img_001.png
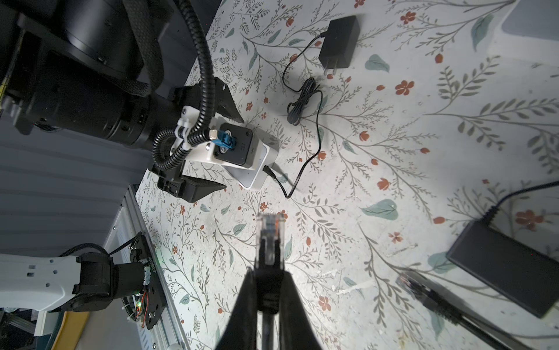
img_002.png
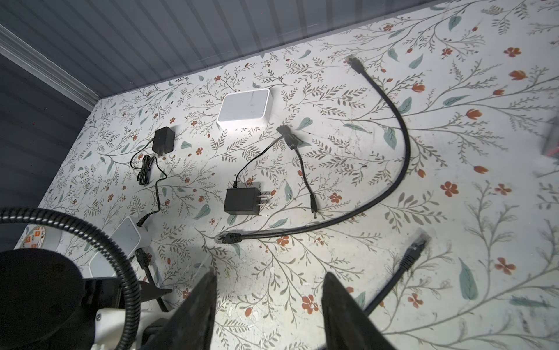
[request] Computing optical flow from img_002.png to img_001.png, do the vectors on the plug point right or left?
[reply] Right.
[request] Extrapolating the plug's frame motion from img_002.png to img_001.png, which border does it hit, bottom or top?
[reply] Top.
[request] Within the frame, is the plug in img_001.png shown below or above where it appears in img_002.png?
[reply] Above.
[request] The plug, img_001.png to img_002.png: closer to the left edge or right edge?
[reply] Left edge.
